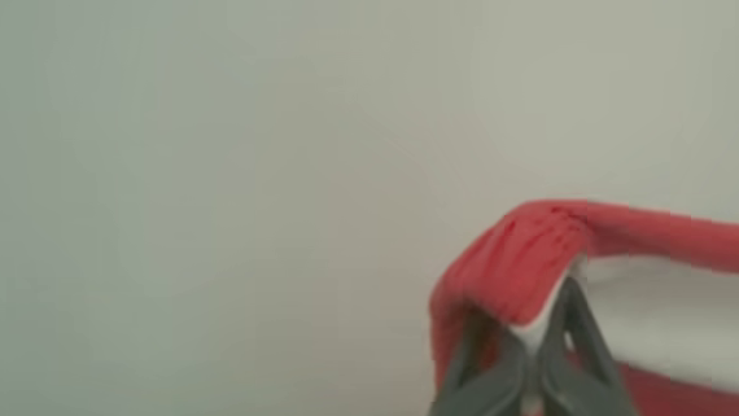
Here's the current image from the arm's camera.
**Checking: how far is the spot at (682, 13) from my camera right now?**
About 38 centimeters.

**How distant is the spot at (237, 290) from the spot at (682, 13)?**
About 32 centimeters.

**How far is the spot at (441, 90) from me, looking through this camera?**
About 36 centimeters.

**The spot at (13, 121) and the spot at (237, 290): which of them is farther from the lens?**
The spot at (237, 290).

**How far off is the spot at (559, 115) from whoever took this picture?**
About 38 centimeters.

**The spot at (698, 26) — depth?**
About 39 centimeters.

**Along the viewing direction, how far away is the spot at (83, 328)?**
About 35 centimeters.

